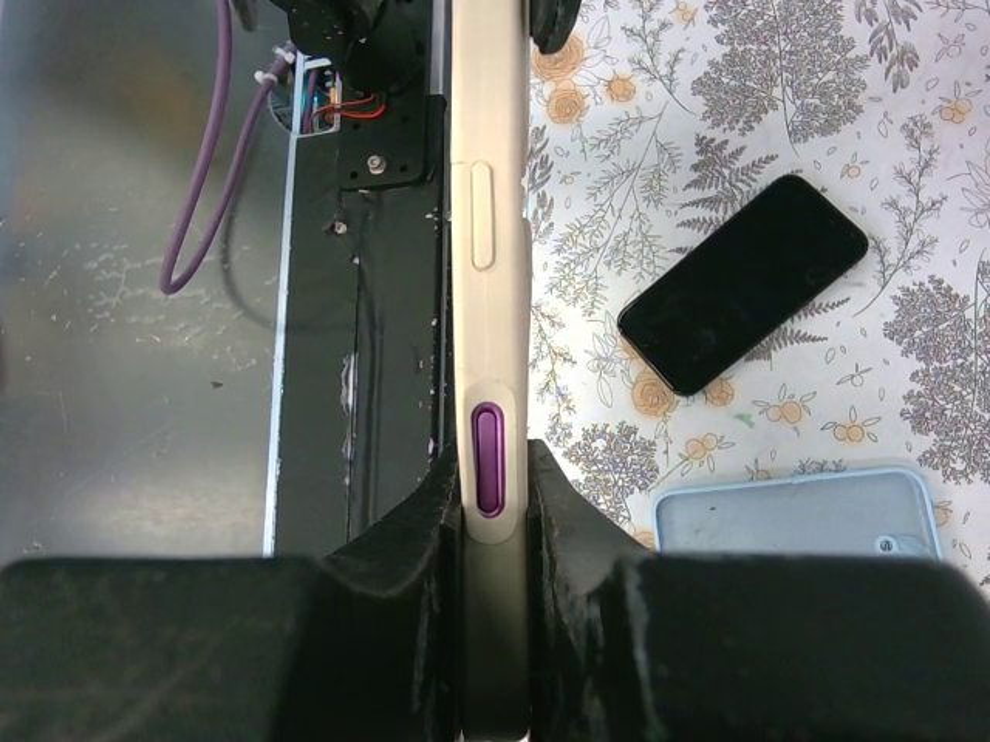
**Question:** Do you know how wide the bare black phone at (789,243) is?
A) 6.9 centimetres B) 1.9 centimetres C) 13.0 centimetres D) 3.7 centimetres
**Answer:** A) 6.9 centimetres

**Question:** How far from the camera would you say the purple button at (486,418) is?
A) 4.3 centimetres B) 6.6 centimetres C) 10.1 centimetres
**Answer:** C) 10.1 centimetres

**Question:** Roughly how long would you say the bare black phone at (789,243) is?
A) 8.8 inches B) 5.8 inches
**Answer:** B) 5.8 inches

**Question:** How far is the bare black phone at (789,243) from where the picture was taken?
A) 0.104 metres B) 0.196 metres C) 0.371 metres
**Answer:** C) 0.371 metres

